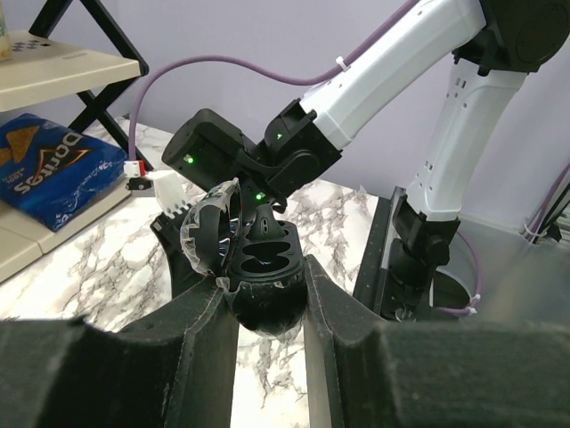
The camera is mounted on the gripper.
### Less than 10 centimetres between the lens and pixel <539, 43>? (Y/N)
N

